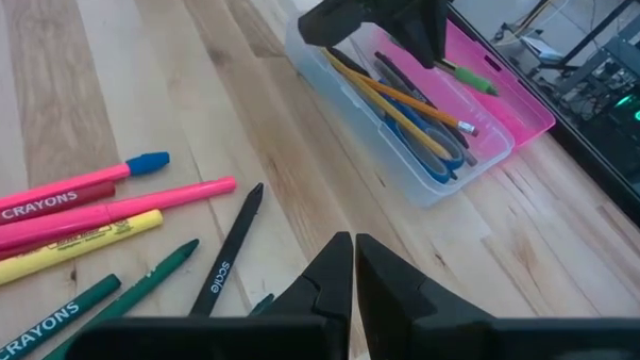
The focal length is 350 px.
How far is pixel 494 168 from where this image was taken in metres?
0.36

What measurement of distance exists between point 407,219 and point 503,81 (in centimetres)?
27.5

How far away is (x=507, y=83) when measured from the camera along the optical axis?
1.412 feet

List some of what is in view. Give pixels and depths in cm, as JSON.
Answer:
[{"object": "black pen", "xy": [230, 254], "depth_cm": 19.7}]

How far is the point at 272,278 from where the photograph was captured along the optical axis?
20.5 cm

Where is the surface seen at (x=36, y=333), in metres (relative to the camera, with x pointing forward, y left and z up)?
(0.146, 0.122, -0.066)

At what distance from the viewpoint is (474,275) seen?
0.865 ft

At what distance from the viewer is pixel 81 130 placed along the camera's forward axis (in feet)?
0.71

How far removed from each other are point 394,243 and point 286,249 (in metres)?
0.08

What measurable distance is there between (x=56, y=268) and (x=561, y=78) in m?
3.49

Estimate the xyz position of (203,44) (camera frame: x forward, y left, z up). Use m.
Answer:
(0.308, 0.104, 0.120)

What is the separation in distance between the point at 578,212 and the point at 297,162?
0.32 m

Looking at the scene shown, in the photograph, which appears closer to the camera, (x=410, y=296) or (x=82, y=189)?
(x=410, y=296)

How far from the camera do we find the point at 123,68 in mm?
259

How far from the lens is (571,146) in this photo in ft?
1.43

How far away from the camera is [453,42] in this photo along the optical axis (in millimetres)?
459

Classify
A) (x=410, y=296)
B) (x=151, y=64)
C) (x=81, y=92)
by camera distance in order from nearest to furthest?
1. (x=410, y=296)
2. (x=81, y=92)
3. (x=151, y=64)
